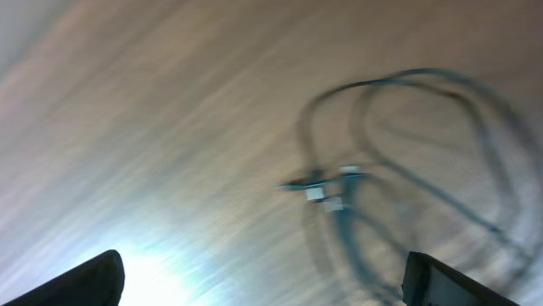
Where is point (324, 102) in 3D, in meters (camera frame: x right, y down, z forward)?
(0.053, -0.050, 0.303)

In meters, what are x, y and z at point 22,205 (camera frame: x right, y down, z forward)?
(-0.328, 0.069, 0.388)

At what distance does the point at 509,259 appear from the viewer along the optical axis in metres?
0.245

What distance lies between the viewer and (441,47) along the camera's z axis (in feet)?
0.922

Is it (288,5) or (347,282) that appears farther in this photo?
(288,5)

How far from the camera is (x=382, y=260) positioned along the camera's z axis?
26.9 centimetres

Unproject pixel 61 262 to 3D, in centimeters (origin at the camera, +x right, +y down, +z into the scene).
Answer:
(-25.6, 13.4, 36.0)

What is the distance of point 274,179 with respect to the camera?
305mm

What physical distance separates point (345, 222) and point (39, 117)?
1.369 ft

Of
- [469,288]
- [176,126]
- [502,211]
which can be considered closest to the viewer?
[469,288]

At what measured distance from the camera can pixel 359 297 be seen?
0.270 meters

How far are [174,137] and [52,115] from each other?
193 millimetres

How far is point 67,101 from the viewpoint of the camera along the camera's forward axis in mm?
391

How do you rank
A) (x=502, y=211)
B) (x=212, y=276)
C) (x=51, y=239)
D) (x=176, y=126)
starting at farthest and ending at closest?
(x=51, y=239)
(x=176, y=126)
(x=212, y=276)
(x=502, y=211)

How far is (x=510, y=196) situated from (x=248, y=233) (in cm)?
23.5

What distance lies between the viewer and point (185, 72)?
0.350 m

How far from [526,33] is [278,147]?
24.1 centimetres

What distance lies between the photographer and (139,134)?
0.355m

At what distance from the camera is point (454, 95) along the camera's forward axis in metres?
0.273

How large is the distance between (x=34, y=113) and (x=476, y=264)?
539mm

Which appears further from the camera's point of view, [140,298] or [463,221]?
[140,298]

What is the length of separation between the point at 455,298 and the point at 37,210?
46.5 cm

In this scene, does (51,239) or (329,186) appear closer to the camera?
(329,186)
